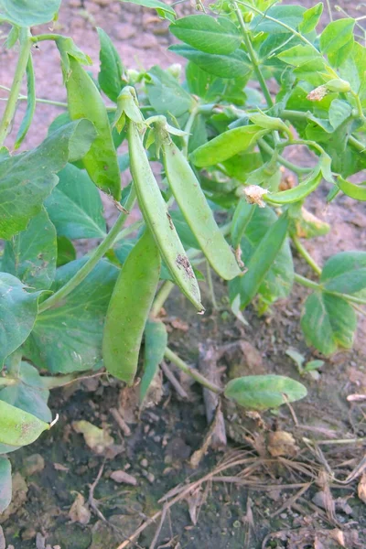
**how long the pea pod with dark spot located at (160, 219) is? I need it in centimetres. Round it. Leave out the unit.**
7

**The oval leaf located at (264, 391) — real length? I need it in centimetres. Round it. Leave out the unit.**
4

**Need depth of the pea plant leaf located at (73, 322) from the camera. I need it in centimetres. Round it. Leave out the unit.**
36

